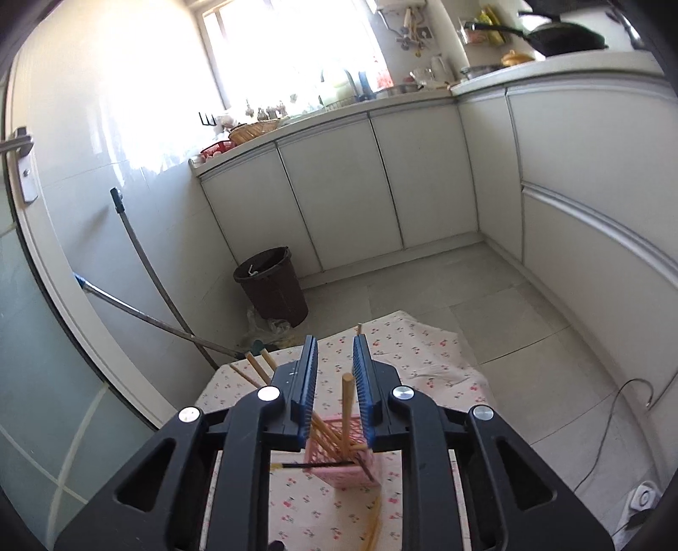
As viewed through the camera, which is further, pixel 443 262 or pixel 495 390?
pixel 443 262

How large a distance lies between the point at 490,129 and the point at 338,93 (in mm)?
884

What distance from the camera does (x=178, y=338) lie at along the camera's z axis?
0.715 meters

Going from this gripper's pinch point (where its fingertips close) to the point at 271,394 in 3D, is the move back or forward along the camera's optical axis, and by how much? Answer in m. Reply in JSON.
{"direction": "back", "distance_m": 0.053}

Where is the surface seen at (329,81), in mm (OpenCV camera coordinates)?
(-24, -1061, 1103)

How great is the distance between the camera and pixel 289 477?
1.021 feet

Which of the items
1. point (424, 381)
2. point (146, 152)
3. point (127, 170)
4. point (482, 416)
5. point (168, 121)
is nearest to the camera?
point (482, 416)

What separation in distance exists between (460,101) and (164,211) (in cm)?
124.7

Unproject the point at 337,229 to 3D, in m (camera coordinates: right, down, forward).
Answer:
(0.012, -0.226, 1.155)

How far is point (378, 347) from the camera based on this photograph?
1.623 ft

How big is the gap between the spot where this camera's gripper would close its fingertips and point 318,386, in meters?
0.364

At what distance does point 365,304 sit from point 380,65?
1423mm

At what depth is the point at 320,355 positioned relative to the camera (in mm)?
527

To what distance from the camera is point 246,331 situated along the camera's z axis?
1142 millimetres

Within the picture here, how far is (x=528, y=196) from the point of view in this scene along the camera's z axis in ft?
2.101

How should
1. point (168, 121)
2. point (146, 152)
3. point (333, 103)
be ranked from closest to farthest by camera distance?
point (146, 152) < point (168, 121) < point (333, 103)

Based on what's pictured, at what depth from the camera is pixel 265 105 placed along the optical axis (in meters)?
1.363

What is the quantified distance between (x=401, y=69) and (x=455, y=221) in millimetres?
1021

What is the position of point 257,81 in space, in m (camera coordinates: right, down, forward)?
(-0.508, -1.306, 1.293)

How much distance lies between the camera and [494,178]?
827mm

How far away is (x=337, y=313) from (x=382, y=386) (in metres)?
1.020

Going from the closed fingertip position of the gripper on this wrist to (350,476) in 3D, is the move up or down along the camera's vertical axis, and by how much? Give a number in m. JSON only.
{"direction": "down", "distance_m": 0.191}

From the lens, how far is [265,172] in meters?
1.026

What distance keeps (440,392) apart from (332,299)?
0.860 metres

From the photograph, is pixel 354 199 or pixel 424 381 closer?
pixel 424 381

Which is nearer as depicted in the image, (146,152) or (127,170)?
(127,170)

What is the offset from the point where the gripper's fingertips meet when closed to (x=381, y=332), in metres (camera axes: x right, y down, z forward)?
(0.096, 0.071, 0.399)
